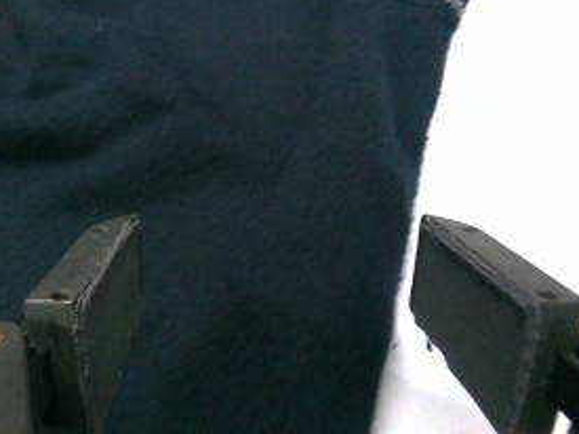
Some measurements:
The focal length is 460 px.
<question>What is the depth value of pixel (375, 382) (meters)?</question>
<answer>0.130</answer>
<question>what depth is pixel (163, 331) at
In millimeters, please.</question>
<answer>132</answer>
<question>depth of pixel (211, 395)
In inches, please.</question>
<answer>4.7</answer>
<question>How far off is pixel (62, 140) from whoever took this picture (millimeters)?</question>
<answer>177</answer>
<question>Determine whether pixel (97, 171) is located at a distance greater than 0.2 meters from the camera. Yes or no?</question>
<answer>No</answer>
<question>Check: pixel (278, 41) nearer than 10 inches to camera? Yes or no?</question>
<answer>Yes</answer>
